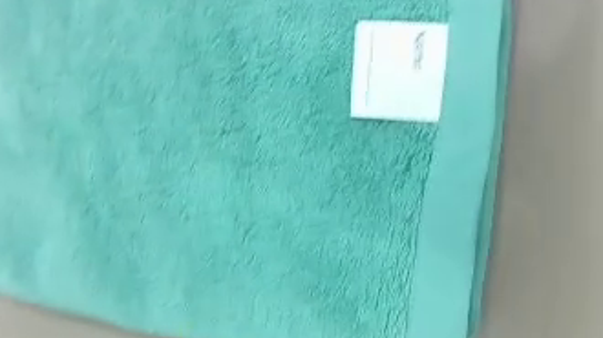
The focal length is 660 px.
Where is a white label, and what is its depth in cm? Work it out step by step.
Location: (402, 73)
Edge pixels: (397, 119), (402, 20)
Apparent size = √((402 − 397)² + (119 − 20)²) = 99 px
Actual size ≈ 3.3 cm
Depth = focal length × actual size ÷ apparent size = 660 × 3.3 ÷ 99 = 22.0 cm
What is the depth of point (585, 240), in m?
0.219
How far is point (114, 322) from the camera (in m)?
0.256
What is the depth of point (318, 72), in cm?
22.7
